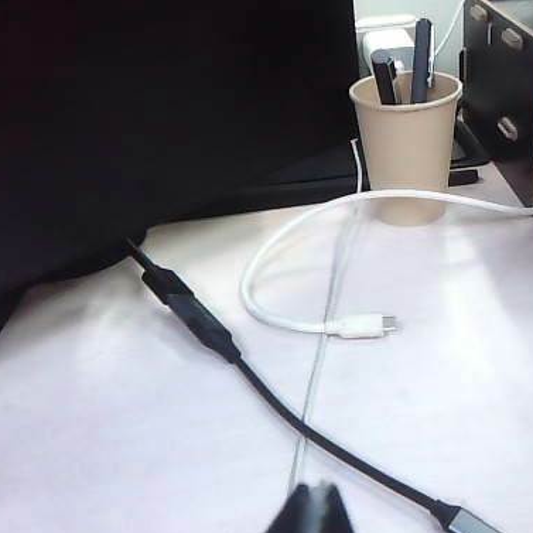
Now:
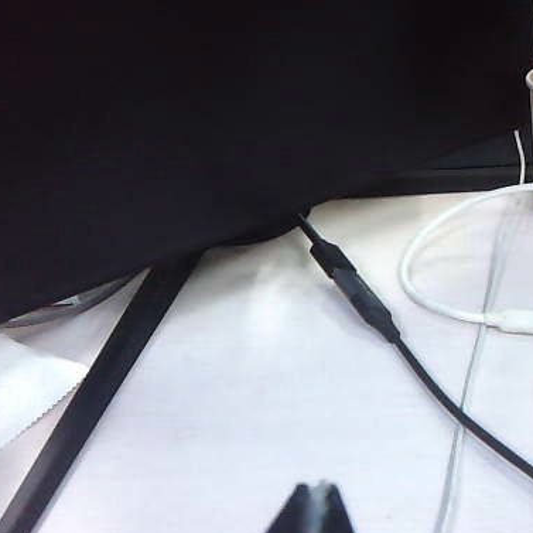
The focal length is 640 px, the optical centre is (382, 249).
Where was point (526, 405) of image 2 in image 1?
[366, 407]
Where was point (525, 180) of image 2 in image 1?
[362, 188]
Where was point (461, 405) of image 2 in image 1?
[303, 416]
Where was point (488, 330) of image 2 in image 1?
[329, 338]
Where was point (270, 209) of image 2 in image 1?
[92, 239]
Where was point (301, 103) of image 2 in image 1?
[114, 127]
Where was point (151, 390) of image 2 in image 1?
out of view
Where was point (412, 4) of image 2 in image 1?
[224, 23]
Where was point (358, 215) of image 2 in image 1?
[197, 237]
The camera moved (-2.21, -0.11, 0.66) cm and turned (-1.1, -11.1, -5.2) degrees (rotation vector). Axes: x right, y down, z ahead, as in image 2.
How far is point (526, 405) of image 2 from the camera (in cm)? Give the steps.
Same point in image 1: (366, 407)
Lens distortion: small
Without the rotation = (366, 407) rotated by (1.1, 11.1, 5.2) degrees = (477, 399)
Shift in x = 477 - 526 = -49 px
Pixels from centre = 477 - 382 = 95 px
Depth = (focal length * move right - pixels from centre * move ahead) / shift = (640 * (-2.21) - 95 * 0.66) / (-49) = (-1414.4 - 62.7) / (-49) = -1477.1 / (-49) = 30.1 cm
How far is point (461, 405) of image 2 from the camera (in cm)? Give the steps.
Same point in image 1: (303, 416)
Lens distortion: small
Without the rotation = (303, 416) rotated by (1.1, 11.1, 5.2) degrees = (413, 400)
Shift in x = 413 - 461 = -48 px
Pixels from centre = 413 - 382 = 31 px
Depth = (focal length * move right - pixels from centre * move ahead) / shift = (640 * (-2.21) - 31 * 0.66) / (-48) = (-1414.4 - 20.46) / (-48) = -1434.86 / (-48) = 29.9 cm
